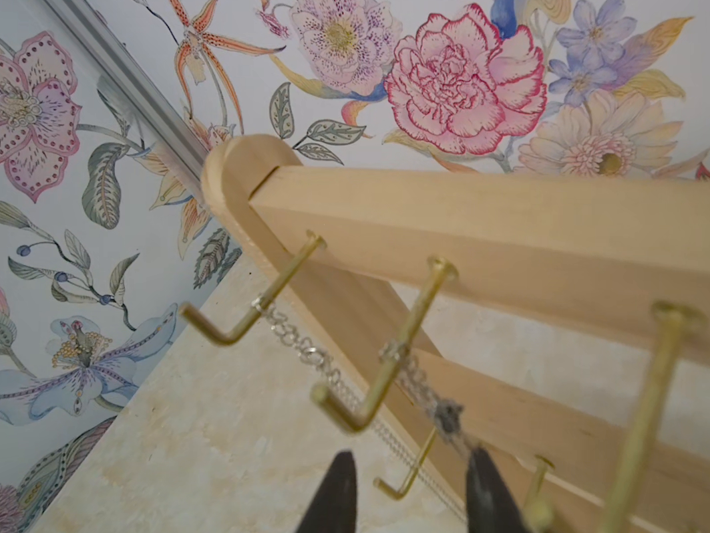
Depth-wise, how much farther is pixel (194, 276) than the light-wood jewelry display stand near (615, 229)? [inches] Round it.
26 inches
